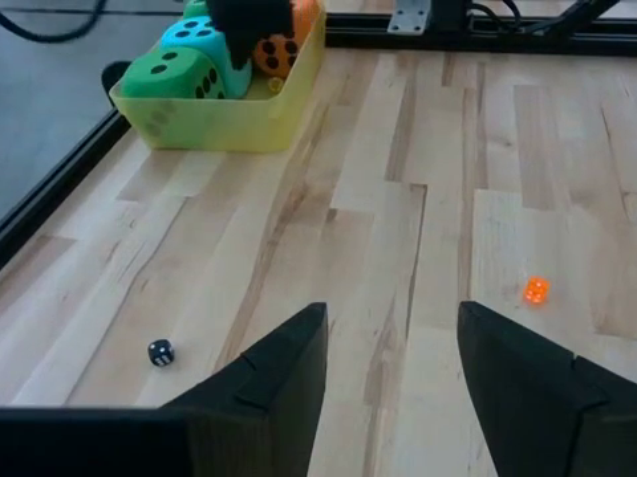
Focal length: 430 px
Operator: From the wrist camera view, is the yellow tray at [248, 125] on the gripper's left side?
Robot: yes
Operator: vertical gripper-frame offset to the yellow tray? Reply in plain English.
Robot: Go 1.9 cm up.
Operator: What's the camera's distance to the yellow tray? Reply in plain English.
Robot: The camera is 43.6 cm from the yellow tray.
